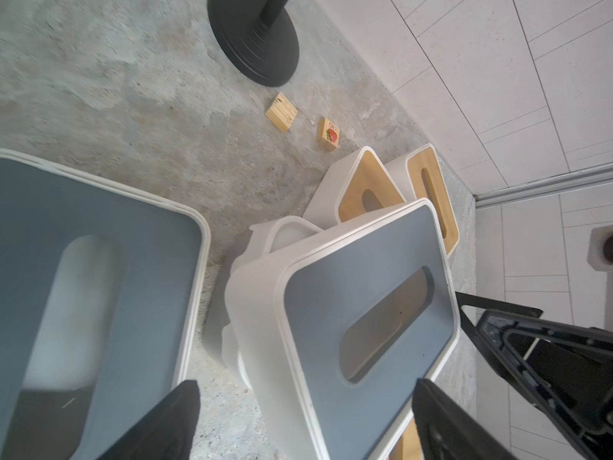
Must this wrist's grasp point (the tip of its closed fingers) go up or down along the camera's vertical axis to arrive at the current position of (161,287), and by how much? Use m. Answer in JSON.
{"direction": "up", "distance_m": 0.019}

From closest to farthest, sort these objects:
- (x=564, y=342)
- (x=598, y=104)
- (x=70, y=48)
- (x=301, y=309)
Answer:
(x=301, y=309), (x=564, y=342), (x=70, y=48), (x=598, y=104)

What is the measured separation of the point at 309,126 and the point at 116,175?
228 mm

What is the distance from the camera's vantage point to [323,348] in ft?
0.421

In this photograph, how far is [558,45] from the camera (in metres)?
0.407

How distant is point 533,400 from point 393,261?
112mm

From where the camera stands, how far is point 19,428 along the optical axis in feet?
0.422

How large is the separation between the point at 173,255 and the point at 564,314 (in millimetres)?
794

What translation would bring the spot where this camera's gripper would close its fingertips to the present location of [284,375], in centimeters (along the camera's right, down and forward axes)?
(-1.1, 0.8, 2.3)

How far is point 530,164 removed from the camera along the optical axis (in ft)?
2.049

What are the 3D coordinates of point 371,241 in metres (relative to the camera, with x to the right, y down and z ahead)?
(0.040, 0.007, 0.159)

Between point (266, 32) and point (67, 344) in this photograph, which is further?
point (266, 32)

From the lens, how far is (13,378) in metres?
0.124

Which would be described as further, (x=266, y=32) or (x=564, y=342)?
(x=266, y=32)

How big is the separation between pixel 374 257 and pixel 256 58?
256 millimetres

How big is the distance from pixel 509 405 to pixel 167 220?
2.588 feet

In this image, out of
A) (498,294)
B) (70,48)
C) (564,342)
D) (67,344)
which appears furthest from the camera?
(498,294)

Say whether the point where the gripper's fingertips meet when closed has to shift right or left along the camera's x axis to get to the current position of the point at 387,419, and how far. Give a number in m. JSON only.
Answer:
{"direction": "right", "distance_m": 0.049}

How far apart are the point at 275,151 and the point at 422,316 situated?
22.6 centimetres

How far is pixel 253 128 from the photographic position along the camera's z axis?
0.963 feet

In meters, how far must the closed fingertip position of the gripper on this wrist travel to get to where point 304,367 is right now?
0.029

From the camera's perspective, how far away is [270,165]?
0.301 metres

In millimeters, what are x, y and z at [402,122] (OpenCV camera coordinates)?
(189, -196, 513)

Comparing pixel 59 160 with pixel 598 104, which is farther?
pixel 598 104

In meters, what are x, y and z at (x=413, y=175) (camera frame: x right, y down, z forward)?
(0.164, -0.078, 0.398)

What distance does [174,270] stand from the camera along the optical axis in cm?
17.4

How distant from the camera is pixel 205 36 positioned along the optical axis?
0.898 feet
